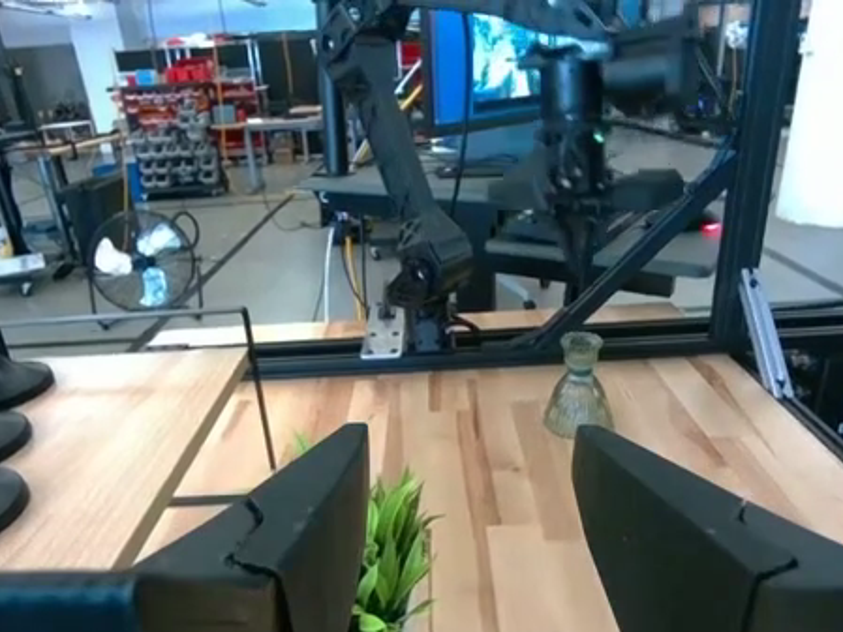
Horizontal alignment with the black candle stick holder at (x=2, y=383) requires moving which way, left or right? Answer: Left
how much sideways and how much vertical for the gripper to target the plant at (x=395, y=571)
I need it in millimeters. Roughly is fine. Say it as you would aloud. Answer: Left by twenty-three millimetres, down by one hundred seventy-three millimetres
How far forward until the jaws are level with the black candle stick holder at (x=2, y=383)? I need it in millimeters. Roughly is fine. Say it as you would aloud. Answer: Two hundred seventy-seven millimetres
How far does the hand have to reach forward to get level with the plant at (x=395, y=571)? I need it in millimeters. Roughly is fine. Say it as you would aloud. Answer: One hundred seventy millimetres
